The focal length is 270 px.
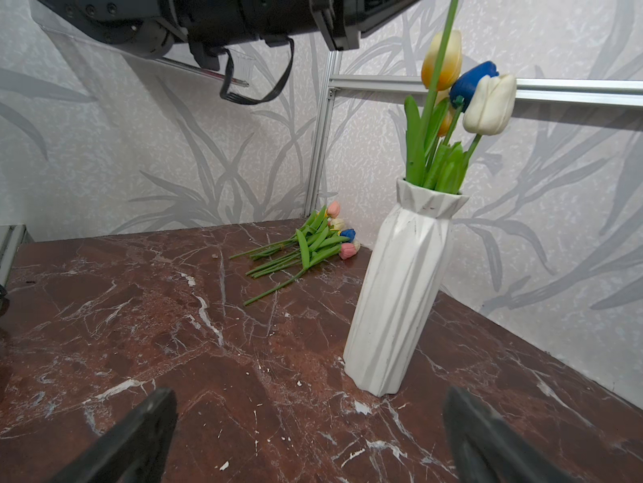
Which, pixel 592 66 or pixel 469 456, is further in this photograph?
pixel 592 66

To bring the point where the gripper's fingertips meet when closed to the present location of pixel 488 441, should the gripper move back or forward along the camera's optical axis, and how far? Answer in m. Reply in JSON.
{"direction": "back", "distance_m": 0.021}

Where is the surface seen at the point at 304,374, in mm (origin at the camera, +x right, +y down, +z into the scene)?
(-23, 160, 347)

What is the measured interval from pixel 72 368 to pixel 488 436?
395 mm

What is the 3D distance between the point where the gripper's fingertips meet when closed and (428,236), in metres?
0.225

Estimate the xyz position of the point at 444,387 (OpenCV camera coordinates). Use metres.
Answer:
(0.166, 0.186, 0.378)

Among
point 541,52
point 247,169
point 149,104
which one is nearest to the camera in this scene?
point 541,52

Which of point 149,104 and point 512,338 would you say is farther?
point 149,104

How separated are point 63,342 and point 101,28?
1.070ft

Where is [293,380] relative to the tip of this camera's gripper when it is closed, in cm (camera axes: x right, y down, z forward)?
(-3.0, 11.1, 24.0)

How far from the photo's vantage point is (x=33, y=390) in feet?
0.843

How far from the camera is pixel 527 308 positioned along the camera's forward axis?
0.547 metres

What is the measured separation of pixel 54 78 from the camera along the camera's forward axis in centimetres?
47.9

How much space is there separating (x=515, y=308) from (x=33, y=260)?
2.917 ft

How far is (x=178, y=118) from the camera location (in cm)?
63.0

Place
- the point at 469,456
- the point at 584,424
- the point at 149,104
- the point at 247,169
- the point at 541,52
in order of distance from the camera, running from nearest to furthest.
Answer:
the point at 469,456, the point at 584,424, the point at 541,52, the point at 149,104, the point at 247,169

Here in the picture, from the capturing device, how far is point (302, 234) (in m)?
0.636

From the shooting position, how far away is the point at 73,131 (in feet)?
1.708

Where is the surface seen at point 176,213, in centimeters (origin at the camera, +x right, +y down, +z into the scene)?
(-38.9, -6.9, 70.5)

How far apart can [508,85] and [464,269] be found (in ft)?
1.540

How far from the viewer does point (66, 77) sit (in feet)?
1.604

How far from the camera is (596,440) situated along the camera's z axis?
1.167ft

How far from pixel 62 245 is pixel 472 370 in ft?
2.427

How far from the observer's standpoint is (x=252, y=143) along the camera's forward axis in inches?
30.25

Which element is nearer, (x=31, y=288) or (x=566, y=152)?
(x=31, y=288)

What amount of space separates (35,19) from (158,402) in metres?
0.695

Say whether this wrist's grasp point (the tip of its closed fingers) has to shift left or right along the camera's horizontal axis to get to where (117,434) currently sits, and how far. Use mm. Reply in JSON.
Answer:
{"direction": "left", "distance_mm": 47}
